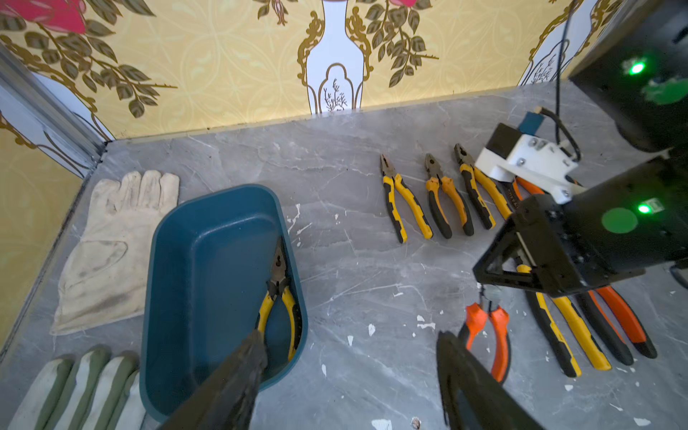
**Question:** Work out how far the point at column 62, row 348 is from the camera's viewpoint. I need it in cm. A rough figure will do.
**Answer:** About 30 centimeters

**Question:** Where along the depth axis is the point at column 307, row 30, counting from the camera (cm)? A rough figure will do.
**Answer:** About 45 centimeters

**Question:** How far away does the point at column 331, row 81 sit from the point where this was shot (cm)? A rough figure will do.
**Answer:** About 53 centimeters

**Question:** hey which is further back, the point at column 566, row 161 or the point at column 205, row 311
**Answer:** The point at column 205, row 311

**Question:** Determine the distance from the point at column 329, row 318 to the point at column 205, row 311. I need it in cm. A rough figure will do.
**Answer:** About 17 centimeters

